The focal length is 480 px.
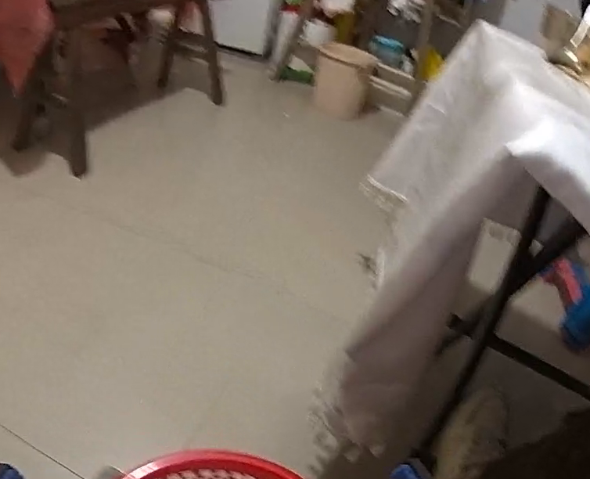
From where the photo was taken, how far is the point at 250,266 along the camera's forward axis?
1170 mm

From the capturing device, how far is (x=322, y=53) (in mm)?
1980

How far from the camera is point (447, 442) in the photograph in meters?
0.651

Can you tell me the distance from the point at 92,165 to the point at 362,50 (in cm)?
148.0

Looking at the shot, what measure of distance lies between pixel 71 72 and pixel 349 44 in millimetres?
1461

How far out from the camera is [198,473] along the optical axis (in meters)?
0.334

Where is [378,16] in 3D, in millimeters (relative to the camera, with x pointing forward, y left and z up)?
(2152, -435, 1088)

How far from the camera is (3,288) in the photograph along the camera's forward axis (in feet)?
3.029

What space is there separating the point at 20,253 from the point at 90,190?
0.313 meters

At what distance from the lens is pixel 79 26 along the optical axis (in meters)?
1.167

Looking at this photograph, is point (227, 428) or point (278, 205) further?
point (278, 205)

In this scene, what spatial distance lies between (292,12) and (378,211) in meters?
1.394

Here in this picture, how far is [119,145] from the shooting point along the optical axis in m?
1.494

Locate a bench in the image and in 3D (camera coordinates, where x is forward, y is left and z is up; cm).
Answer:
(119, 5), at (130.5, 49.6, 75.0)

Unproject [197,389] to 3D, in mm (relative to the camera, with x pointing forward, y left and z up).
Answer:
(859, 181, -280)

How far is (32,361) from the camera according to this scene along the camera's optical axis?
802mm

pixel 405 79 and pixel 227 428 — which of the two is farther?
pixel 405 79

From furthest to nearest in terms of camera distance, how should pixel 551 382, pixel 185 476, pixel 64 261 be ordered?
pixel 551 382 → pixel 64 261 → pixel 185 476
